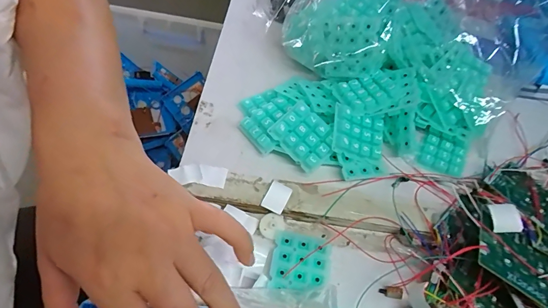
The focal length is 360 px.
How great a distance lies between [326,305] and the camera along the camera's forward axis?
10.69 inches

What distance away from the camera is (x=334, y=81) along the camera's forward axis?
0.381 meters

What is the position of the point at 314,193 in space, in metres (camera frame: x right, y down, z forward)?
(0.039, 0.037, 0.340)

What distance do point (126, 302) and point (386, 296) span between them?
0.213m

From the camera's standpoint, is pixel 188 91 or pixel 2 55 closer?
pixel 2 55

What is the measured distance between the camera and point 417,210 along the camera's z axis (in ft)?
1.126

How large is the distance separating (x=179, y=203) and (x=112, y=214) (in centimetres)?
4.1

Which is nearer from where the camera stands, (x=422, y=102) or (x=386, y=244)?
(x=386, y=244)

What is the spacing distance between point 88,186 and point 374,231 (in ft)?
0.809

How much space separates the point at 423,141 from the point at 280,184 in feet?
0.558

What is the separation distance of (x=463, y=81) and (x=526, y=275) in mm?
211

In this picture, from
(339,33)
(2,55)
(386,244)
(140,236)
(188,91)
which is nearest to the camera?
(140,236)

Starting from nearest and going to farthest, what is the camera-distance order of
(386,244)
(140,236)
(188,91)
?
(140,236), (386,244), (188,91)

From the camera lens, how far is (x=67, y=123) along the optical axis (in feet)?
0.706

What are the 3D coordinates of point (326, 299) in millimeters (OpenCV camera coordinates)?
(40, 111, 274)

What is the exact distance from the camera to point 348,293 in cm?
30.0

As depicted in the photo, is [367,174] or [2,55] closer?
[2,55]

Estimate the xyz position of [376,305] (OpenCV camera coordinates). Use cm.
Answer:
(8.6, 12.7, 29.8)

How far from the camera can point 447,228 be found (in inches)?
12.85

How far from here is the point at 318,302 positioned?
0.272 m

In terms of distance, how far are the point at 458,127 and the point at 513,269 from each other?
158 mm

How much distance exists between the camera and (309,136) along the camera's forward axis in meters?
0.340

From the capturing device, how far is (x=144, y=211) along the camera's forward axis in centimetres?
21.1
